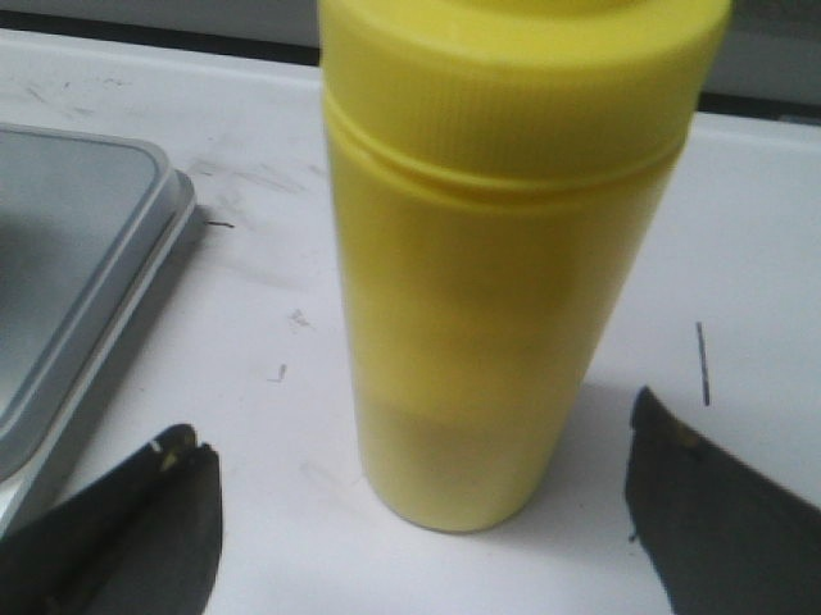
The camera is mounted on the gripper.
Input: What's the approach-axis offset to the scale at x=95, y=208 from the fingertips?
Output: About 0.136 m, forward only.
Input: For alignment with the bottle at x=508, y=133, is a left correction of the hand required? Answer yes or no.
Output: no
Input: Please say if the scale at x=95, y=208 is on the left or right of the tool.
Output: For the scale at x=95, y=208, it's left.
